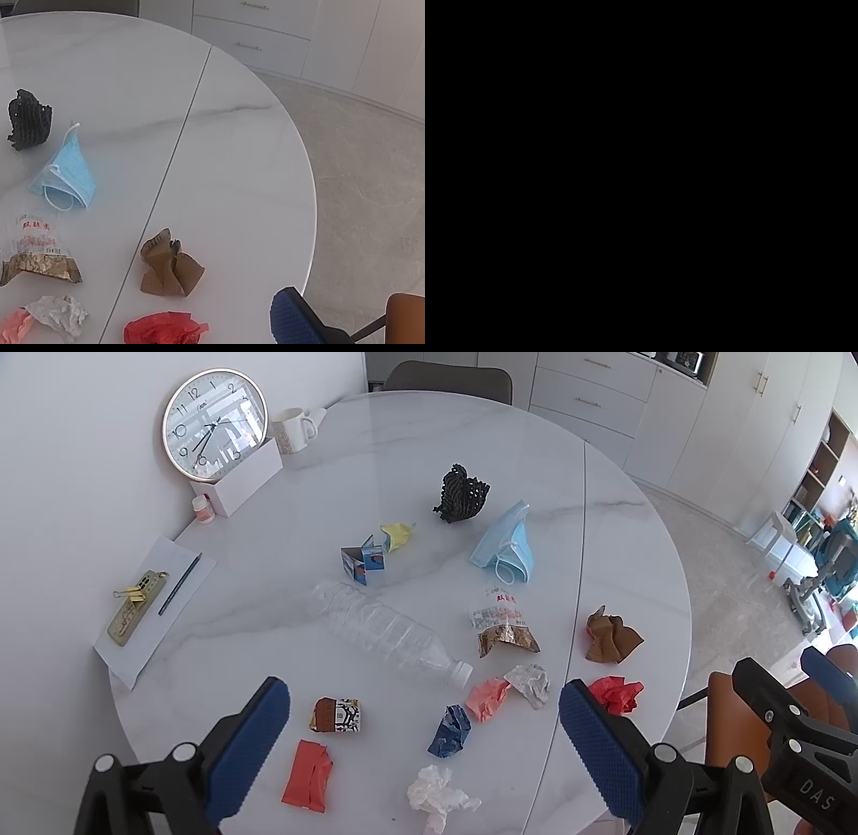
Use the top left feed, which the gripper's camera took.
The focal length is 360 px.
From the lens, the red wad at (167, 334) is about 33.0 cm away.
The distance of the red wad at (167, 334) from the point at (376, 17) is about 231.3 cm.
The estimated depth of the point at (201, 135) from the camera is 63.3 cm.
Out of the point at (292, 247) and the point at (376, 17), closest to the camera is the point at (292, 247).
